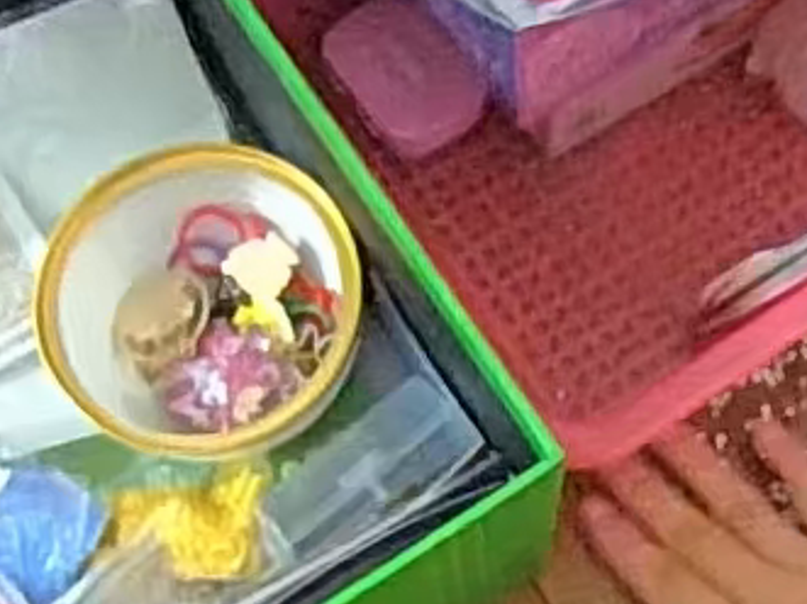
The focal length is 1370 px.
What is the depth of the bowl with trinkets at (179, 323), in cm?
43.7
